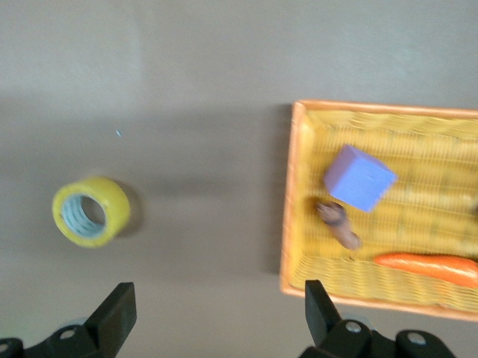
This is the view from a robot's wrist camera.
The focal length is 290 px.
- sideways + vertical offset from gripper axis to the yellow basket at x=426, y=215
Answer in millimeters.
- Right: 294 millimeters, down: 26 millimeters.
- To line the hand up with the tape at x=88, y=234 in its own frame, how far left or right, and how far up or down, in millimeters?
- Left: 244 millimeters, down: 69 millimeters.
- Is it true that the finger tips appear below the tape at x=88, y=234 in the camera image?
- Yes.
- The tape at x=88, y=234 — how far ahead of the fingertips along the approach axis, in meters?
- 0.318 meters.
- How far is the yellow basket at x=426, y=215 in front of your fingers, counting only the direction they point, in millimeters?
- 266 millimeters.
